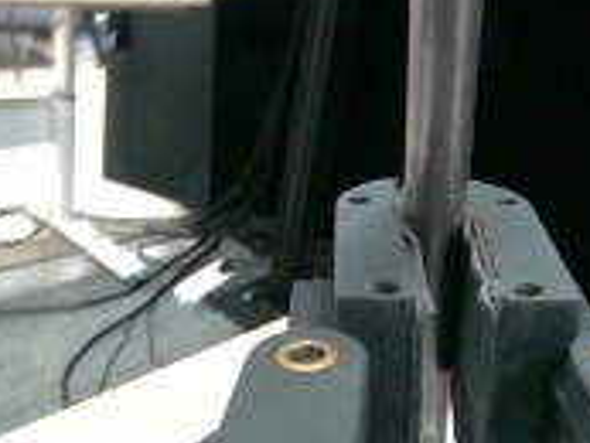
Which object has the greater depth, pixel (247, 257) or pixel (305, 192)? pixel (247, 257)
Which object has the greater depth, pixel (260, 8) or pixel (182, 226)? pixel (182, 226)
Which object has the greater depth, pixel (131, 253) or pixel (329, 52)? pixel (131, 253)
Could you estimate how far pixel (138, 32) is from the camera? ~2.11 m
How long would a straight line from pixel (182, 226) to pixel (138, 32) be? ~0.60 m
